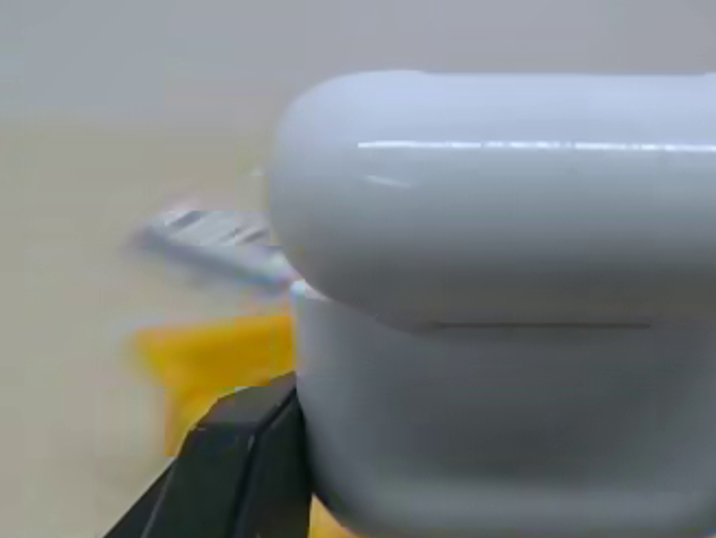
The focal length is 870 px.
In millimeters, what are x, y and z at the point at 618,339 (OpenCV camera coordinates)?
(24, 6, 78)

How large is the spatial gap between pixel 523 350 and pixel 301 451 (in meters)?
0.03

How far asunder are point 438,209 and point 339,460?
32 millimetres

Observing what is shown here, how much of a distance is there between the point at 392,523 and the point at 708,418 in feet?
0.11

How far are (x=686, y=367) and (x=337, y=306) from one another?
33mm

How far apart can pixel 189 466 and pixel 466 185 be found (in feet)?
0.11

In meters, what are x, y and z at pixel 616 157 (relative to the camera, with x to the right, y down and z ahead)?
(0.020, -0.009, 0.068)

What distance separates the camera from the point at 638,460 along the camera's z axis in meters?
0.08

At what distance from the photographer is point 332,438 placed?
0.09 m

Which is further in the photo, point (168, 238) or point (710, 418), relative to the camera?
point (168, 238)

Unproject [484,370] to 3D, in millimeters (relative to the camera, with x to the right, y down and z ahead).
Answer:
(12, 10, 81)

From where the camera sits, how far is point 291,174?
0.07m

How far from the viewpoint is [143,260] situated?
0.47 meters

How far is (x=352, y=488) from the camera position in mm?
88

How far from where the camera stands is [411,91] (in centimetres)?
7.4

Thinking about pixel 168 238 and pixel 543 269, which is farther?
pixel 168 238

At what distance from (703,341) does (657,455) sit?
0.01m

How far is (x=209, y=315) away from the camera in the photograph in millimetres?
436

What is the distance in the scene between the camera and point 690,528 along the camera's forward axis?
0.274ft

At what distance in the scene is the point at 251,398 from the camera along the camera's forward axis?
0.301 feet

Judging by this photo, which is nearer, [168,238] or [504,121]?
[504,121]
